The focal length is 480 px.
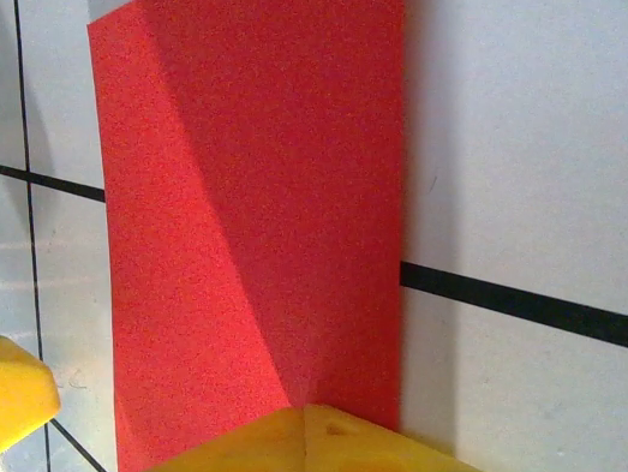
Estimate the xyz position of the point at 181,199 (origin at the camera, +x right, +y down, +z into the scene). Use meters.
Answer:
(-0.031, -0.008, 0.111)

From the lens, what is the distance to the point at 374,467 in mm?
69

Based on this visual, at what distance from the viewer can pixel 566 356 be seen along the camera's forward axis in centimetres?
6.3

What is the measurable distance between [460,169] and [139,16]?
0.09 metres

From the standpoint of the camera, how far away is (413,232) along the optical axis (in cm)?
7.5

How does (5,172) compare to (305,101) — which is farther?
(5,172)

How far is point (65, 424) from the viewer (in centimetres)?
18.1

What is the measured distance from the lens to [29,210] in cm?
17.8

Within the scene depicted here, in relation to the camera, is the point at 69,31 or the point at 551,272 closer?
the point at 551,272

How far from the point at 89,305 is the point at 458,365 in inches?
4.97

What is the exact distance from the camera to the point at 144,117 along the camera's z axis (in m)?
0.12

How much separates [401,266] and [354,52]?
0.115ft

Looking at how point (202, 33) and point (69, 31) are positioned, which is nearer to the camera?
point (202, 33)

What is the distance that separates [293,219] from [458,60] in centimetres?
3.8

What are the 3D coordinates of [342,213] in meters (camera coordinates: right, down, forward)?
(0.005, -0.004, 0.082)

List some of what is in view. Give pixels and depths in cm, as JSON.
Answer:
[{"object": "paper", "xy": [246, 204], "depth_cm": 9.6}]

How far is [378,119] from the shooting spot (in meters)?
0.08

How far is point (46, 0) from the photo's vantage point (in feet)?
0.48
